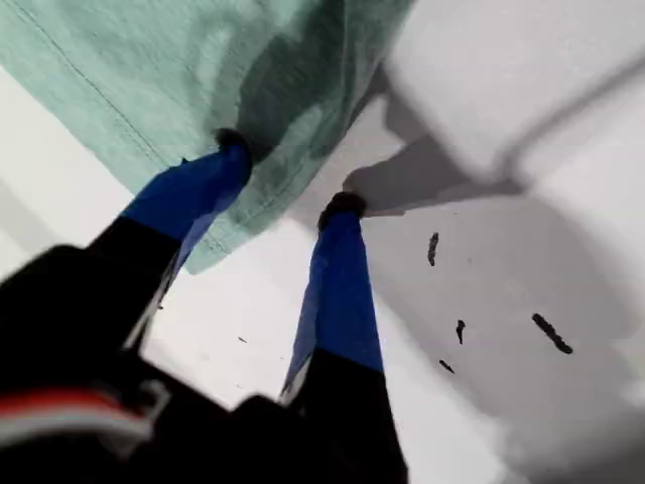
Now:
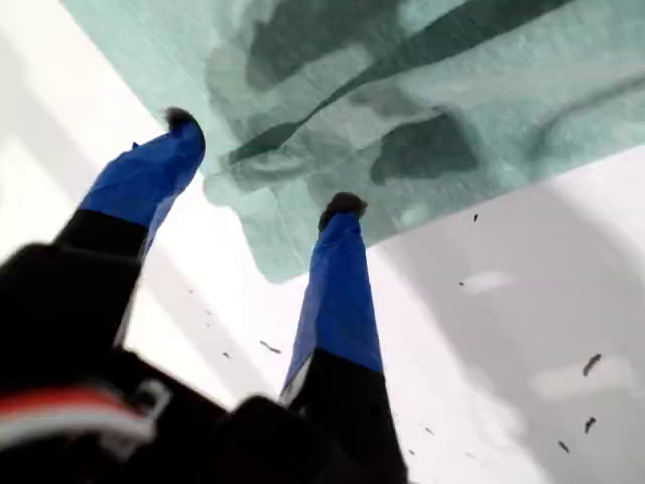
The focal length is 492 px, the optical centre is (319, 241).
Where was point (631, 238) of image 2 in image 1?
[434, 84]
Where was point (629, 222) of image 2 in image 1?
[425, 63]
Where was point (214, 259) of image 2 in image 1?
[85, 215]
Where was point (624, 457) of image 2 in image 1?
[538, 387]
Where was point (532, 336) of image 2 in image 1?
[390, 241]
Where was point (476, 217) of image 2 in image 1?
moved
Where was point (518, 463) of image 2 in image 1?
[437, 415]
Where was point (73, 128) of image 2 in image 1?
out of view
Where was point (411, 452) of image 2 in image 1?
hidden
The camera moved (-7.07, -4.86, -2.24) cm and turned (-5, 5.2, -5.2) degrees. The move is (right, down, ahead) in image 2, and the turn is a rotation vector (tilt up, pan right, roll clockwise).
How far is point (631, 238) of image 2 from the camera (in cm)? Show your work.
In image 1: (434, 84)
Lens distortion: small
Corrected for the turn = (434, 84) rotated by (5, -5.2, 5.2) degrees = (406, 48)
Disparity in x = 406 - 631 = -225 px
Pixels from centre = 406 - 319 = 87 px
Depth = (focal length * move right - pixels from centre * move ahead) / disparity = (492 * (-7.07) - 87 * (-2.24)) / (-225) = (-3478.44 - (-194.88)) / (-225) = -3283.56 / (-225) = 14.6 cm
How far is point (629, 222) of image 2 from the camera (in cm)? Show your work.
In image 1: (425, 63)
Lens distortion: small
Corrected for the turn = (425, 63) rotated by (5, -5.2, 5.2) degrees = (400, 25)
Disparity in x = 400 - 629 = -229 px
Pixels from centre = 400 - 319 = 81 px
Depth = (focal length * move right - pixels from centre * move ahead) / disparity = (492 * (-7.07) - 81 * (-2.24)) / (-229) = (-3478.44 - (-181.44)) / (-229) = -3297 / (-229) = 14.4 cm
